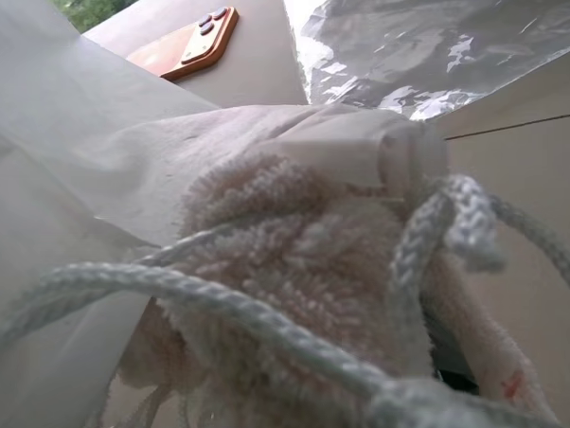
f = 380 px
What's the depth of the surface at x=373, y=61 in this frame (cm)? Return JSON. Answer: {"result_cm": 20.7}
How far into the scene is the surface at x=544, y=294, counting from the camera (cm)? Return JSON. Answer: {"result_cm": 12.4}
distance from camera to the surface at x=512, y=294 (cm)? Return JSON. Answer: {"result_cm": 12.9}
Depth check: which is nearer the camera, the surface at x=471, y=23 or the surface at x=538, y=82? Return JSON. Answer: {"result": "surface at x=538, y=82"}
Figure out whether the surface at x=400, y=207 or the surface at x=404, y=65 is nearer the camera. Return JSON. Answer: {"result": "surface at x=400, y=207"}
